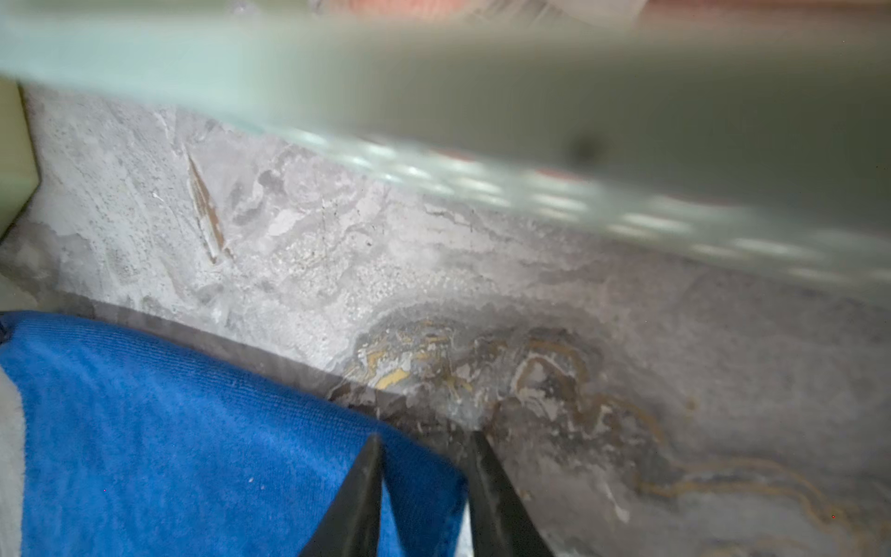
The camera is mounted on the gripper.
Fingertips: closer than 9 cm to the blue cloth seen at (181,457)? No.
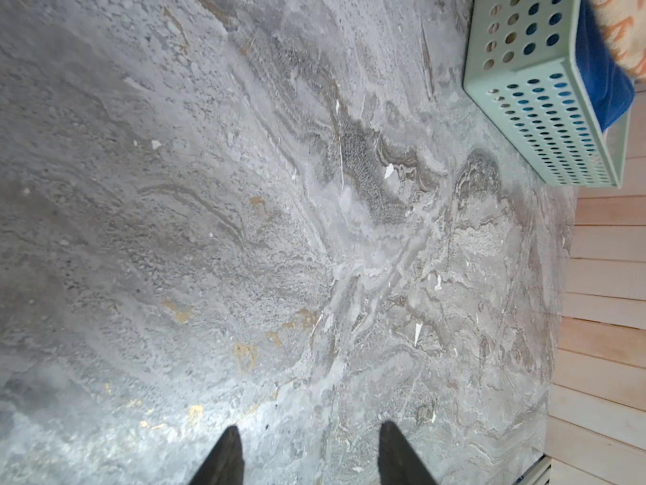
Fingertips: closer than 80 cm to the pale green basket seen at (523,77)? Yes.
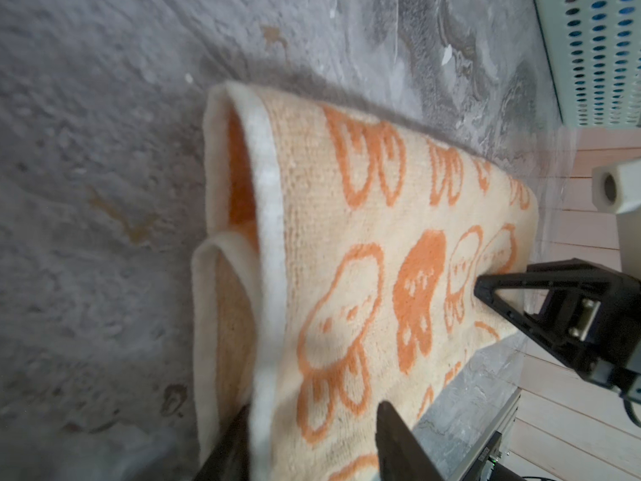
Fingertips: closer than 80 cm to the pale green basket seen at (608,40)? Yes.
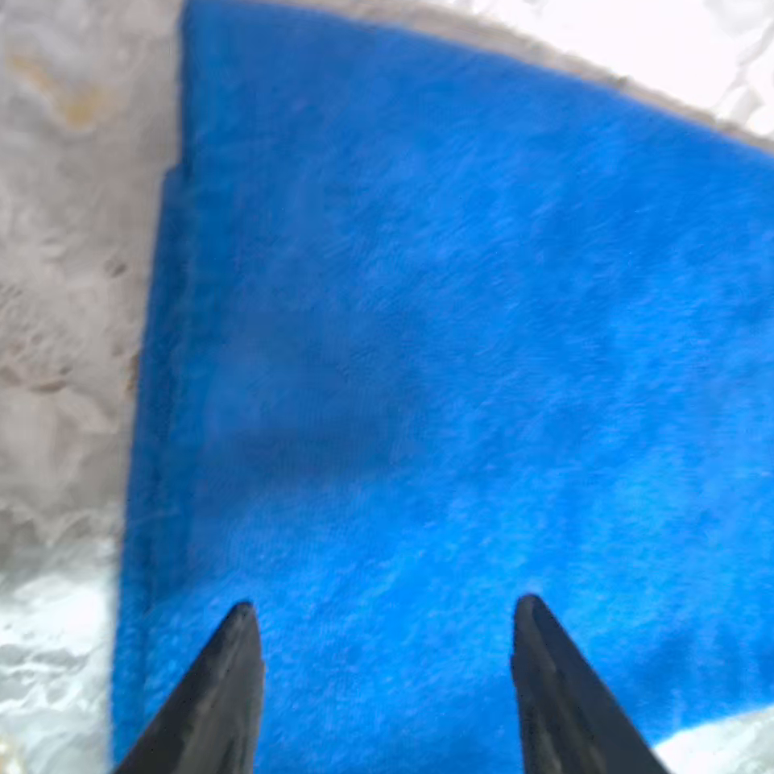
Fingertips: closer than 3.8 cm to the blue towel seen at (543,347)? No.
